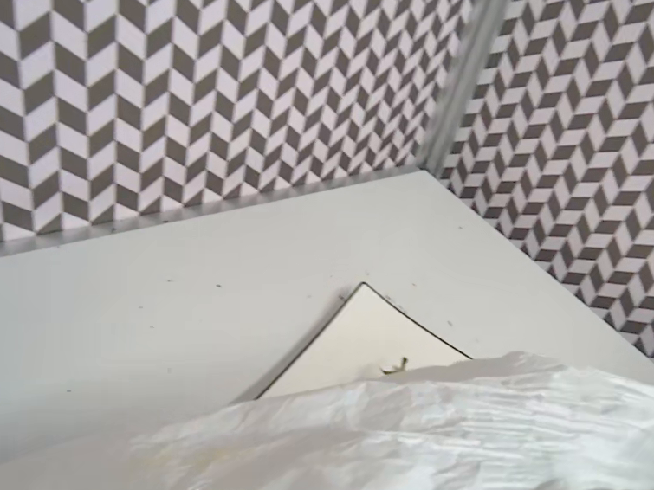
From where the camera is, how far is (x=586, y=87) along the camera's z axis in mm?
737

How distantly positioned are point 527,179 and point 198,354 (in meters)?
0.530

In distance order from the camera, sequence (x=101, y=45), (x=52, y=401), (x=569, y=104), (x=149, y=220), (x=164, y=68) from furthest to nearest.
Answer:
(x=569, y=104), (x=149, y=220), (x=164, y=68), (x=101, y=45), (x=52, y=401)

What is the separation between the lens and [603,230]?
0.745 metres

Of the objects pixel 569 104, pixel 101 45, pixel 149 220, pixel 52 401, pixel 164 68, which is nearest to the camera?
pixel 52 401

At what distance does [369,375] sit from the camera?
0.510 m

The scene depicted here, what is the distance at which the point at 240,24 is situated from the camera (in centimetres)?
58.4

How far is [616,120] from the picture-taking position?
719mm

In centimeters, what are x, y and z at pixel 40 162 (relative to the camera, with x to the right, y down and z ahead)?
(-23.7, -5.8, 51.3)

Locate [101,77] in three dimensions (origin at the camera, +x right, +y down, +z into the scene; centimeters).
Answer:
(-18.2, -12.1, 51.6)

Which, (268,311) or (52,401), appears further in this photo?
(268,311)

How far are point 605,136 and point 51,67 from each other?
23.74 inches

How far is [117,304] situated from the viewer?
49.2cm

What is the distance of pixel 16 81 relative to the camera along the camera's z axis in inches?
18.57

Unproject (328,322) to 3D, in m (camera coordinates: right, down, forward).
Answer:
(0.005, 0.074, 0.547)

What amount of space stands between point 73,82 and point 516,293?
49.6 centimetres

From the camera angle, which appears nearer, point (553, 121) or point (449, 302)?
point (449, 302)

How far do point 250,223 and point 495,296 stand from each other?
0.287 metres

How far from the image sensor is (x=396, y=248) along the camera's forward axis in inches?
27.05

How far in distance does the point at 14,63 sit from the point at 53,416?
246 mm

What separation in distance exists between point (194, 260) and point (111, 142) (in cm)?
12.0

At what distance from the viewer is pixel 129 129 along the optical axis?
55.5 cm
